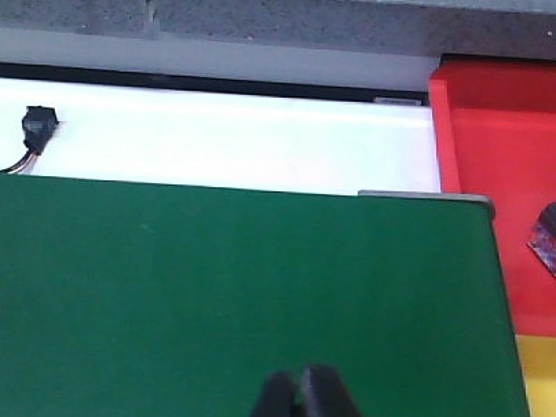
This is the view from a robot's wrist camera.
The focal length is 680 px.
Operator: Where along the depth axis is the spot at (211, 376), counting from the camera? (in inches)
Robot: The camera is 12.2 inches from the spot at (211, 376).
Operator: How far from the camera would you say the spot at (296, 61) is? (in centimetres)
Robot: Roughly 54.5 centimetres.
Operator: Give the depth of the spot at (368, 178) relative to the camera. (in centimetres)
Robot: Approximately 49.9 centimetres.
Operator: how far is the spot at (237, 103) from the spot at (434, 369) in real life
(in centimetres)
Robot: Estimated: 30.6 centimetres.
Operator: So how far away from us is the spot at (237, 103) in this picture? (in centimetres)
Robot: 55.3 centimetres.
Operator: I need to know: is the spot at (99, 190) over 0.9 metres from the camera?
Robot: No.
